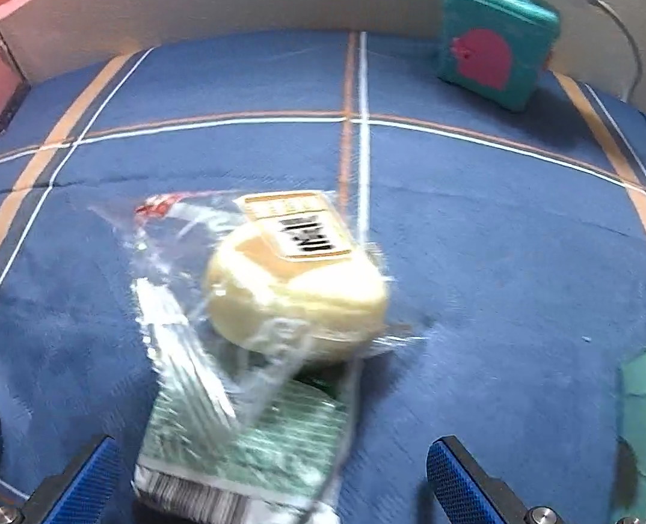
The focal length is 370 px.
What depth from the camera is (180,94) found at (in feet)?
0.79

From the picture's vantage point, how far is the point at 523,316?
0.14 metres

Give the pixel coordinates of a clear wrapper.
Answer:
(295, 290)

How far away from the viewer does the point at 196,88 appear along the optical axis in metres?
0.24

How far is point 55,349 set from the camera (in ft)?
0.44

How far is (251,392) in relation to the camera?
91mm

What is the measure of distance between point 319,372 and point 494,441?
7.5 cm

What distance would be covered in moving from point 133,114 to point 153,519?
0.842 feet

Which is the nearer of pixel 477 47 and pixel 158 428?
pixel 158 428

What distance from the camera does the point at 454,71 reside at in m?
0.24

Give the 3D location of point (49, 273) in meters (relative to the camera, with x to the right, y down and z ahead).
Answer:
(-0.144, 0.000, 0.159)

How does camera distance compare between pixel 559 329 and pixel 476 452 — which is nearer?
pixel 476 452

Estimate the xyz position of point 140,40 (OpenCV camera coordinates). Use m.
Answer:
(-0.172, -0.240, 0.299)

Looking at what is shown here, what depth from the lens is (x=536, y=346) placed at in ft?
0.45

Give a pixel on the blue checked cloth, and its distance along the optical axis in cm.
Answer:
(505, 242), 16.5 cm

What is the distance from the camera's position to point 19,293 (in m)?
0.15

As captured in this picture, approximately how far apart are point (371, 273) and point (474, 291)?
0.212ft

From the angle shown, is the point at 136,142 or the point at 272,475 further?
the point at 136,142

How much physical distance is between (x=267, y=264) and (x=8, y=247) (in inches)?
7.78
